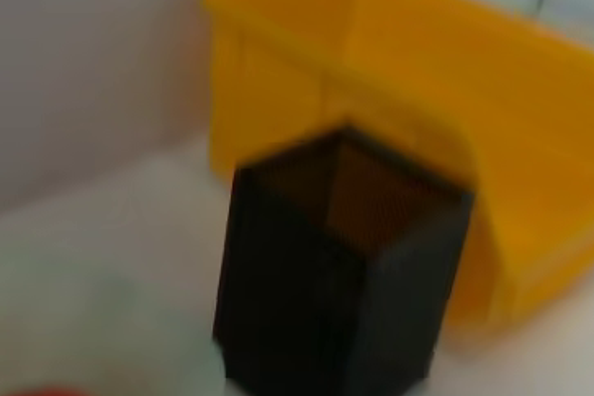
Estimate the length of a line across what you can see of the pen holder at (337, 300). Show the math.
Physical size: about 9.6 cm
Edges: (223, 259), (442, 319)
Apparent size = sqrt((442 - 223)^2 + (319 - 259)^2) = 227 px
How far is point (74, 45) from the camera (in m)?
0.528
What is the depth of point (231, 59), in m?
0.550
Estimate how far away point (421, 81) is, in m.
0.610
